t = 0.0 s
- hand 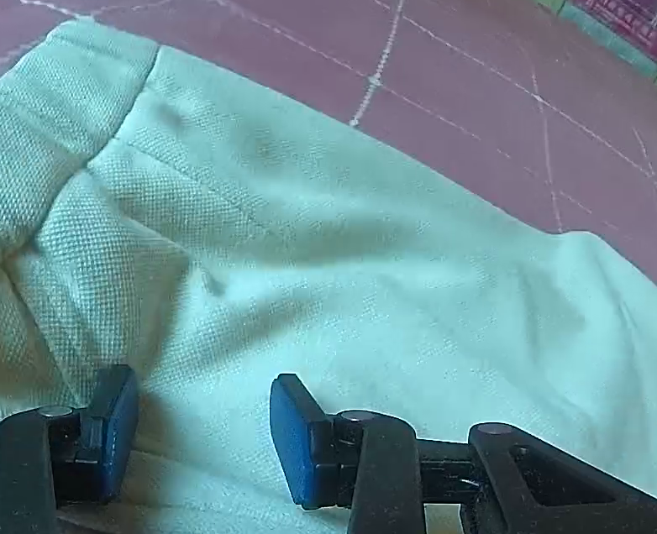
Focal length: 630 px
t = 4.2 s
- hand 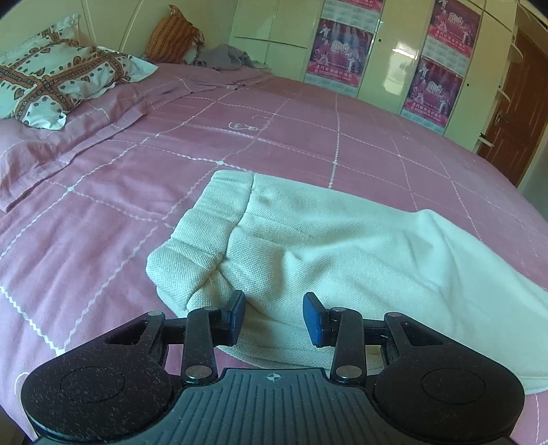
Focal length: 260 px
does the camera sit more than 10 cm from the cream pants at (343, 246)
yes
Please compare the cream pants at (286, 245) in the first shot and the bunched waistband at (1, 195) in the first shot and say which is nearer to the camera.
the bunched waistband
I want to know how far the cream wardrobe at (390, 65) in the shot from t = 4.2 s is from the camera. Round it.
approx. 144 cm
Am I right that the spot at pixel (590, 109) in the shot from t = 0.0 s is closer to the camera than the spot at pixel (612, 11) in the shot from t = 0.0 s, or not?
yes
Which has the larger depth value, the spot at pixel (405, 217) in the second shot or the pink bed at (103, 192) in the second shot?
the spot at pixel (405, 217) in the second shot
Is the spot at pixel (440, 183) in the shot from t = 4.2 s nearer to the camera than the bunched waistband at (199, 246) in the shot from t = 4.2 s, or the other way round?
the bunched waistband at (199, 246) in the shot from t = 4.2 s
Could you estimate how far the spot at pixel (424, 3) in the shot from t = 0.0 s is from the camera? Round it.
approx. 63 cm
